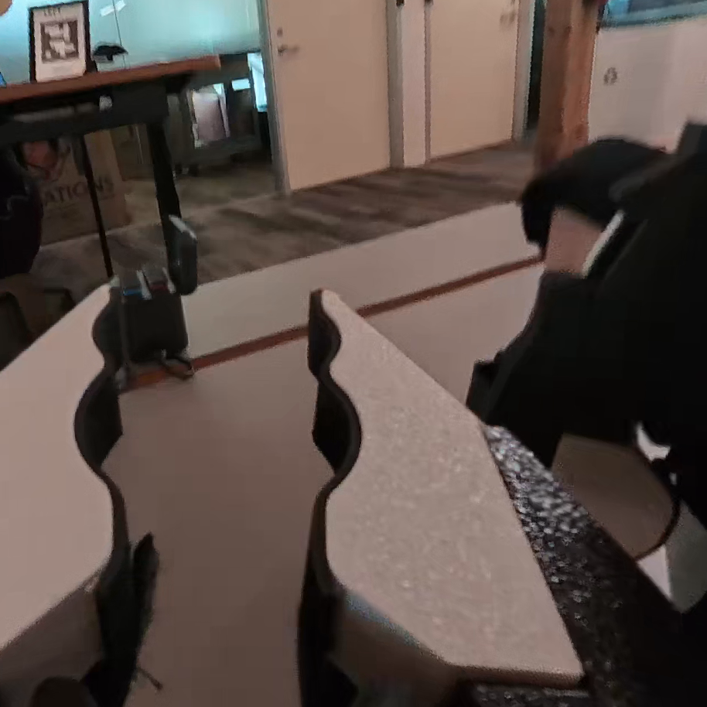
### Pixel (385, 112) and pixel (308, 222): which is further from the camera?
pixel (385, 112)

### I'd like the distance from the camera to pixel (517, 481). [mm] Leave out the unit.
91

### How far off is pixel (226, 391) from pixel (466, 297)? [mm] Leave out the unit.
223

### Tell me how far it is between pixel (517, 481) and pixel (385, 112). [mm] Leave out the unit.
4847

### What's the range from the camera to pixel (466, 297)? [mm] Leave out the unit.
529

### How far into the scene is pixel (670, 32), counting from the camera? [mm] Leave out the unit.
4144

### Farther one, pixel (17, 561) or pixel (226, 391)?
pixel (226, 391)

